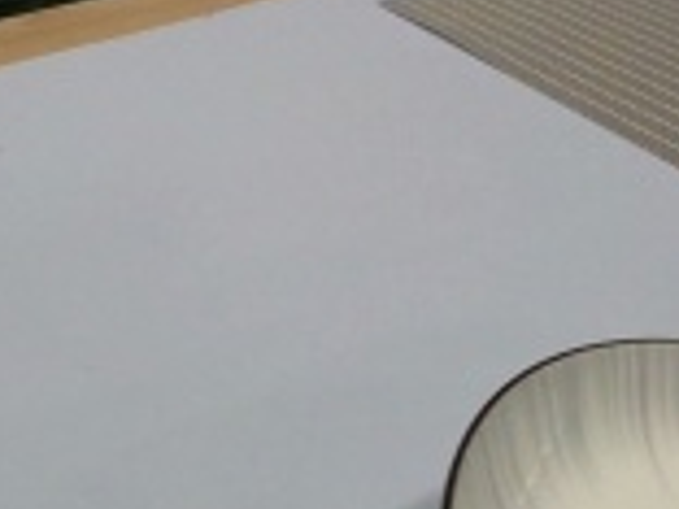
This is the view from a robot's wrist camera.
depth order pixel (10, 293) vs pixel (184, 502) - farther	Pixel (10, 293)
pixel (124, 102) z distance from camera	0.421 m
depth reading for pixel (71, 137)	0.396 m
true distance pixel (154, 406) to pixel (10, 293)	0.074 m
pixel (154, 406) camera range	0.279 m
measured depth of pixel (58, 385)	0.284 m
